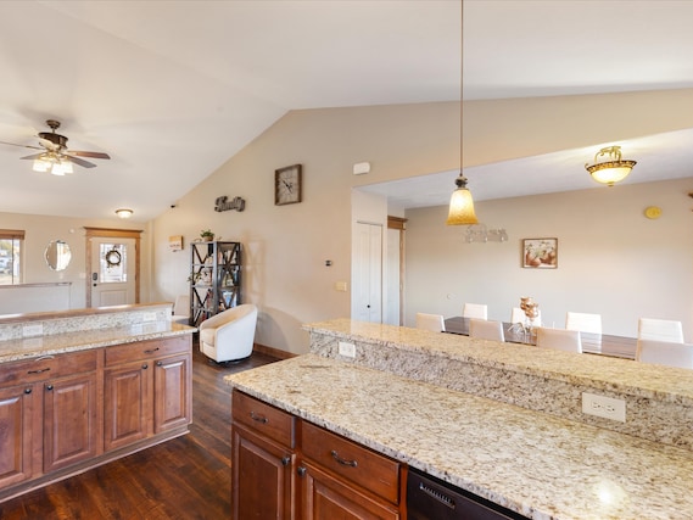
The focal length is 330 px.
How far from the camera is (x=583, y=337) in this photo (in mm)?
3508

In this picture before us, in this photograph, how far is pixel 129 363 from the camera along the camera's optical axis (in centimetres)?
243

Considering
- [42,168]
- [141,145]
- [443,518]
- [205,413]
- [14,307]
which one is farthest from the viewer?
[14,307]

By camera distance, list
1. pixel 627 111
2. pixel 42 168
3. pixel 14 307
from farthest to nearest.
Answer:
pixel 14 307, pixel 42 168, pixel 627 111

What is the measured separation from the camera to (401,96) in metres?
3.58

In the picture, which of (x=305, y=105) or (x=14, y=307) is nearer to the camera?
(x=305, y=105)

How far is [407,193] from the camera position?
15.9 feet

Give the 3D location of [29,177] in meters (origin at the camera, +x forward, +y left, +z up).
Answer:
(5.30, 5.30, 1.38)

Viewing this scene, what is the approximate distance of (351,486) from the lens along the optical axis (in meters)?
1.19

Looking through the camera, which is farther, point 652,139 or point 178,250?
point 178,250

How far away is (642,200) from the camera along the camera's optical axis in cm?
454

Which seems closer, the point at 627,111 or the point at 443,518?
the point at 443,518

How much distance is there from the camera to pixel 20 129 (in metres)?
4.12

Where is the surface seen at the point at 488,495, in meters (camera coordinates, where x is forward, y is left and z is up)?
(0.90, -0.37, -0.62)

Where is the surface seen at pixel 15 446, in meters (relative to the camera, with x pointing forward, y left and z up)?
(1.95, 2.04, -1.15)

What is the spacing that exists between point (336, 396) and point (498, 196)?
16.2ft

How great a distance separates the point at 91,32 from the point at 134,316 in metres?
2.64

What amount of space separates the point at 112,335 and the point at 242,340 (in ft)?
7.89

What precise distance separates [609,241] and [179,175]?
7152 millimetres

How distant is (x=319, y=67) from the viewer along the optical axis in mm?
3023

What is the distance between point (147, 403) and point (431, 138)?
12.1 ft

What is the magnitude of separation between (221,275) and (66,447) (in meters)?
3.63

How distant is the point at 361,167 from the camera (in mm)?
4217
